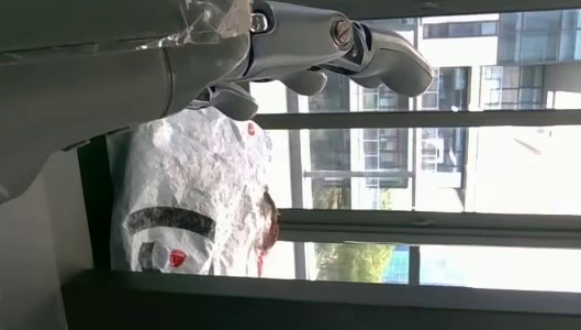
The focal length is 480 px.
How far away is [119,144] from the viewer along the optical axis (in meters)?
0.436

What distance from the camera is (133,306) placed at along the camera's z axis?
337 mm

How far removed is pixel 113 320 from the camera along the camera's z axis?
343mm

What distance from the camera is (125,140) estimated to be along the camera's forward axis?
0.434 metres

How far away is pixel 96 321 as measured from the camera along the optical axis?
0.346m

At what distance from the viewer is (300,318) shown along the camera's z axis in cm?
30.9
